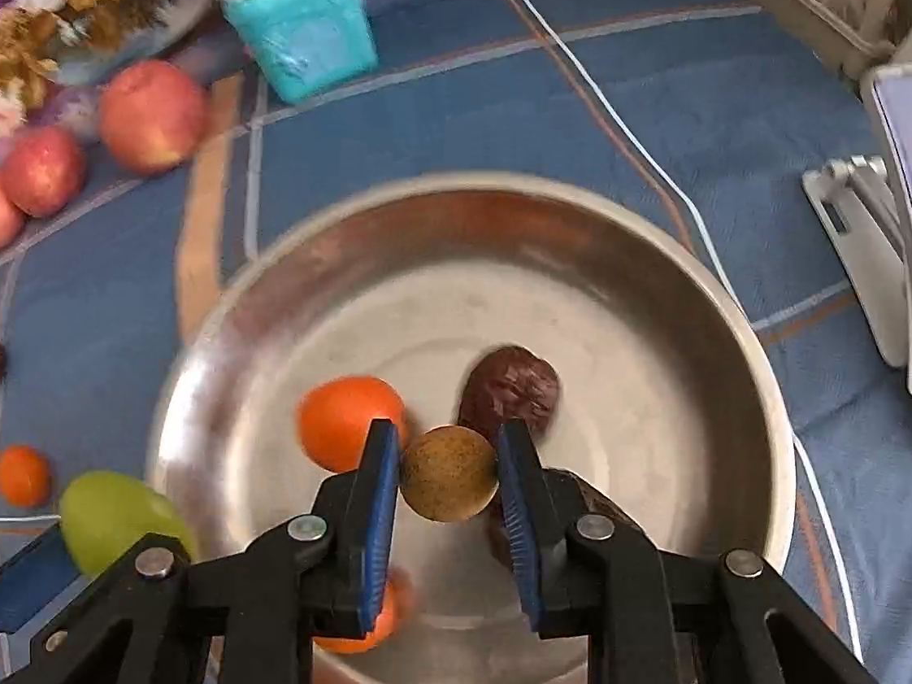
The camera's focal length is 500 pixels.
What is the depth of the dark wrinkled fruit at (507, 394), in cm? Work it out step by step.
Real size ≈ 3.1 cm
Opposite edges: (469, 375), (551, 417)
Size in pixels = √((551 − 469)² + (417 − 375)²) = 92 px
Distance = focal length × real size ÷ size in pixels = 500 × 3.1 ÷ 92 = 16.8 cm
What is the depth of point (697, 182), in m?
0.214
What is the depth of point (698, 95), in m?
0.241
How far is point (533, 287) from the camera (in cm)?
20.2
